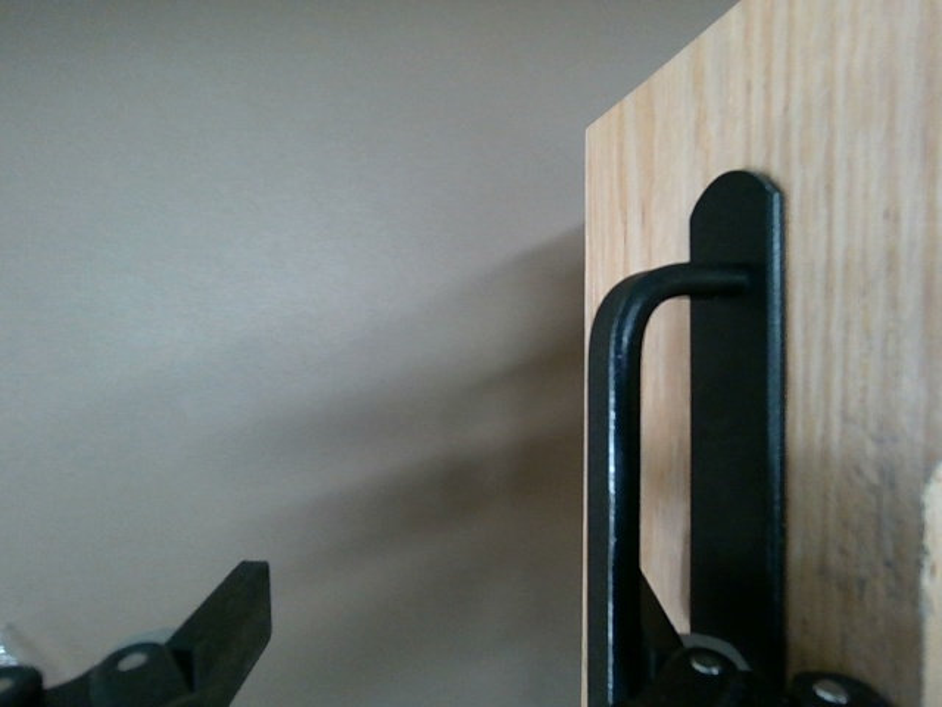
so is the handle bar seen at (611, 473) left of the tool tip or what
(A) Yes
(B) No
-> B
